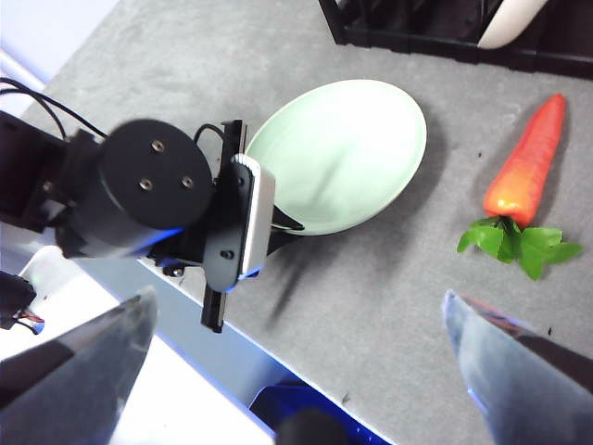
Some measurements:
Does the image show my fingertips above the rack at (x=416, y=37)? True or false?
false

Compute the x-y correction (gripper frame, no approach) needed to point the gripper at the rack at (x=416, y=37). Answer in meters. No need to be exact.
0.12 meters right and 0.09 meters up

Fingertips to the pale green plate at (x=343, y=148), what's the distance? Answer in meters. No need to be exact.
0.34 meters

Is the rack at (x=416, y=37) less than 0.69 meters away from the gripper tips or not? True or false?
true

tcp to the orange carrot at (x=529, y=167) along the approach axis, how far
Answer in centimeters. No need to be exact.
21 centimeters

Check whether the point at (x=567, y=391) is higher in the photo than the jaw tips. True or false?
false

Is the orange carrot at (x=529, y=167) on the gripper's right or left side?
right

